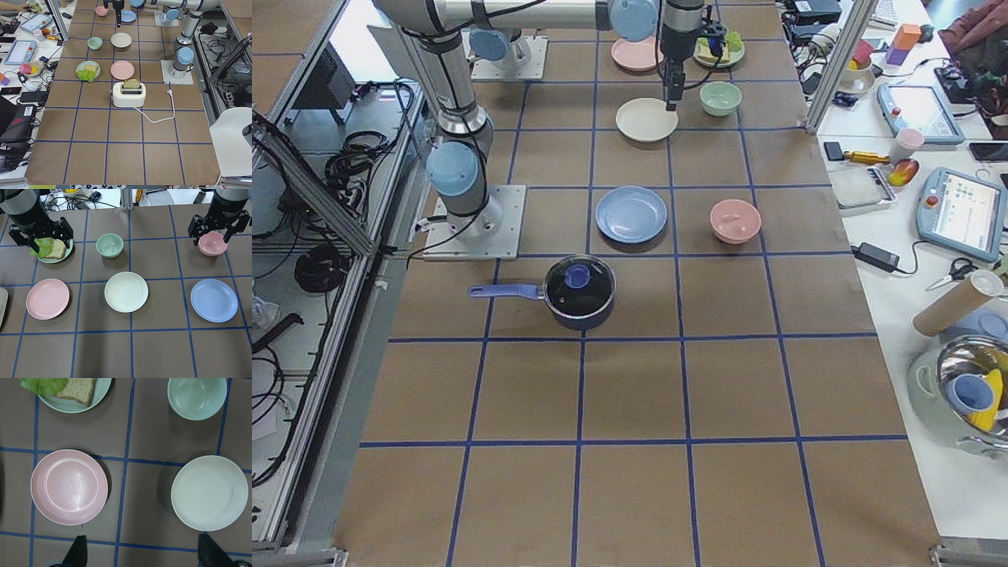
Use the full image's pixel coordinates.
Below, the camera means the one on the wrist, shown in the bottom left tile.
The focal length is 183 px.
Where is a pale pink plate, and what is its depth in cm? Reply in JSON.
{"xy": [69, 487], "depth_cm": 50.1}
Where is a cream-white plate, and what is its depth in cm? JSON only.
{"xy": [209, 492], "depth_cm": 49.5}
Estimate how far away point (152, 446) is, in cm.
48.8
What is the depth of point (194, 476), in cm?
48.7
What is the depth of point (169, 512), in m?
0.509
